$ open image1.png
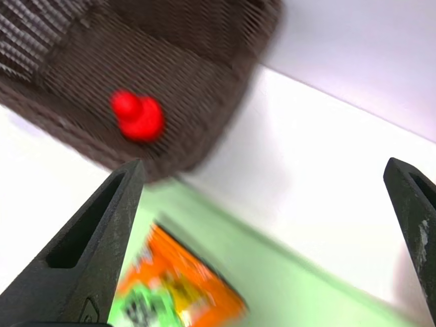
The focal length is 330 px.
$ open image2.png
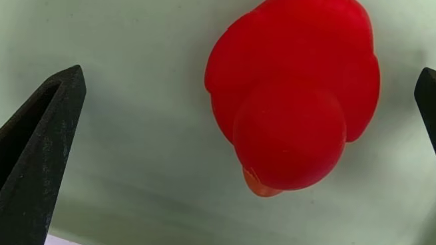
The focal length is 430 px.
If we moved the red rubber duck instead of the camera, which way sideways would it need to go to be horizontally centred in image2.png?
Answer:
left
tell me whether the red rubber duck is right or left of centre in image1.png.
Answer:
left
